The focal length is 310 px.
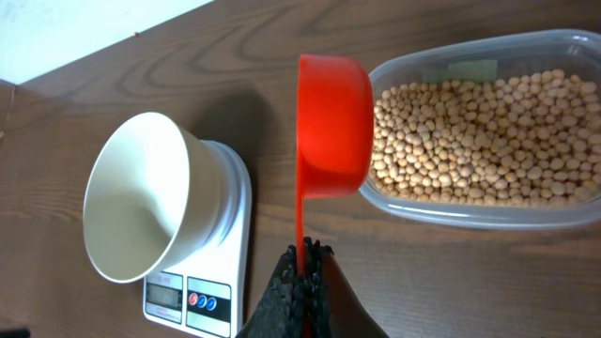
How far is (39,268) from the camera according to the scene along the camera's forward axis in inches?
21.95

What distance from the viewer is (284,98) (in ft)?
1.190

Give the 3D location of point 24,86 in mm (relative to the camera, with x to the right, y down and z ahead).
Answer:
(-721, -213, 797)

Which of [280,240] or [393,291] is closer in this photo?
[393,291]

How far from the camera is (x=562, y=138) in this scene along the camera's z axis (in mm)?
189

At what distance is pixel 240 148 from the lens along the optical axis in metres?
0.378

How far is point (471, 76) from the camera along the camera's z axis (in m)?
0.217

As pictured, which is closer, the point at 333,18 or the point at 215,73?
the point at 333,18

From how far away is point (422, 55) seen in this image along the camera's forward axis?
0.218 meters

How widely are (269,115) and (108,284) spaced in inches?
13.92

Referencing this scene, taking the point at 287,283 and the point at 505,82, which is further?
the point at 505,82

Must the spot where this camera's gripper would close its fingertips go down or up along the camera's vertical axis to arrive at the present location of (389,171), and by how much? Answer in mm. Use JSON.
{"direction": "up", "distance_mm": 32}

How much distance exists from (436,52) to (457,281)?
0.175m

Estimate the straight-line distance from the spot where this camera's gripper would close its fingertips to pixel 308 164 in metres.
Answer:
0.037

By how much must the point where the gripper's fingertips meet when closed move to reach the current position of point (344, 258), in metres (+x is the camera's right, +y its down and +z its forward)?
(0.044, 0.051, 0.191)

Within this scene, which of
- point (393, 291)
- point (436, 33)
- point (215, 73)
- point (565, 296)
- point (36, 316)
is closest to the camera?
point (565, 296)

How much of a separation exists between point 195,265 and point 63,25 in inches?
21.13

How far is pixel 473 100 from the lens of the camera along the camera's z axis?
21.7 centimetres

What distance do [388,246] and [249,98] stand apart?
0.245 m

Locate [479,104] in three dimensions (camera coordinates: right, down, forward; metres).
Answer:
(0.129, -0.044, 0.214)

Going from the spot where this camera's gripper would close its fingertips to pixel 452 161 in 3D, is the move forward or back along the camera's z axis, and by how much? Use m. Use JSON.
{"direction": "forward", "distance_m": 0.113}

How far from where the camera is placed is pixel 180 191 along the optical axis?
0.359 m

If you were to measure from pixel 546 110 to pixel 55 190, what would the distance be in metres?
0.758

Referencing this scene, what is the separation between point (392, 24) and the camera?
31.4 centimetres

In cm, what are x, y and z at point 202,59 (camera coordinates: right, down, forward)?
(-14.3, -16.1, 45.5)

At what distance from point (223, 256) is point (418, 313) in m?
0.197

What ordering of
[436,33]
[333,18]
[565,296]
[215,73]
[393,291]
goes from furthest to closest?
[215,73] > [333,18] > [436,33] > [393,291] > [565,296]
